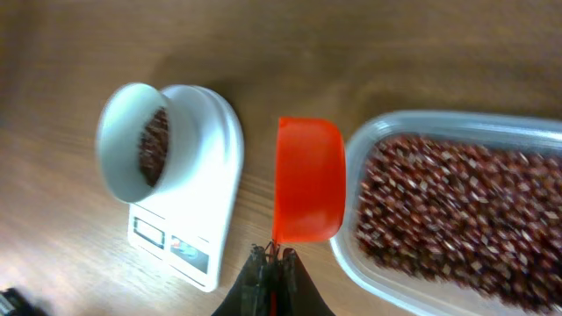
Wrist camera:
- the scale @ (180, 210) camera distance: 13.0in
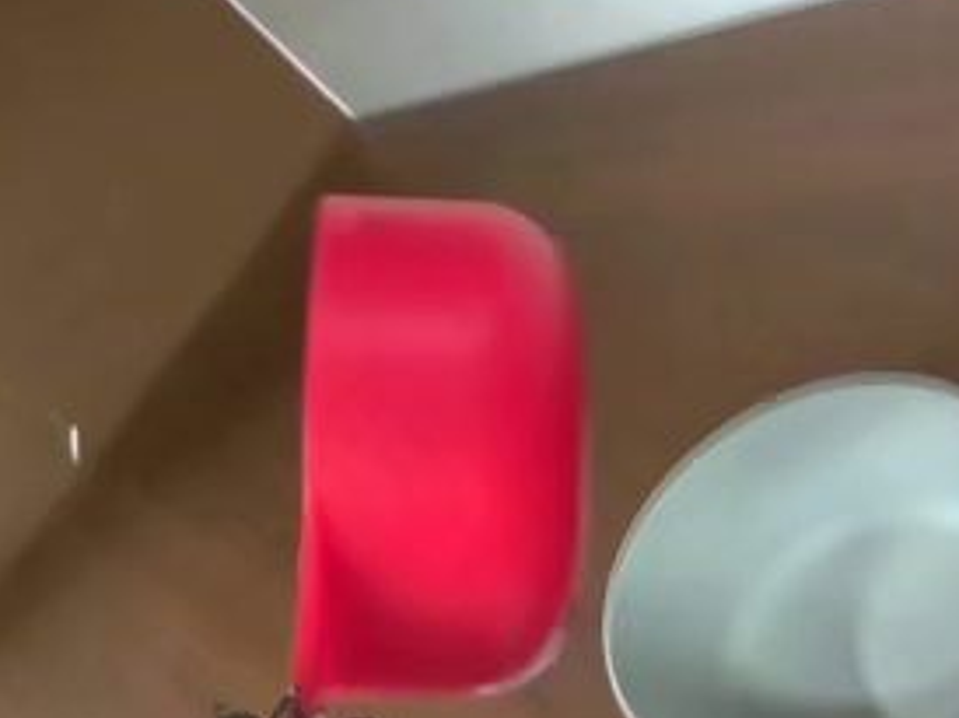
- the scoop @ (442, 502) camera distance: 3.7in
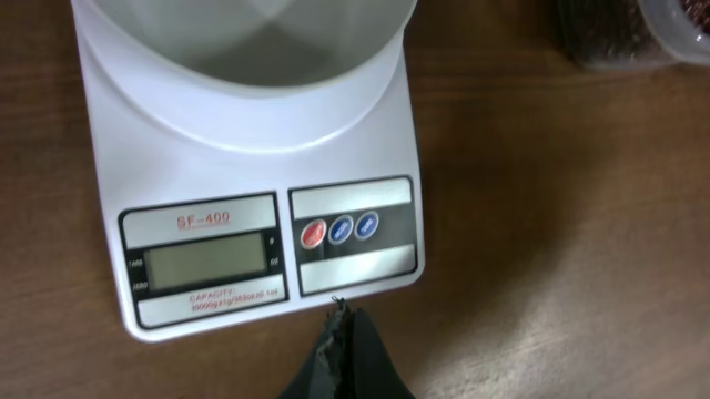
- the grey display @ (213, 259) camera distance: 6.6in
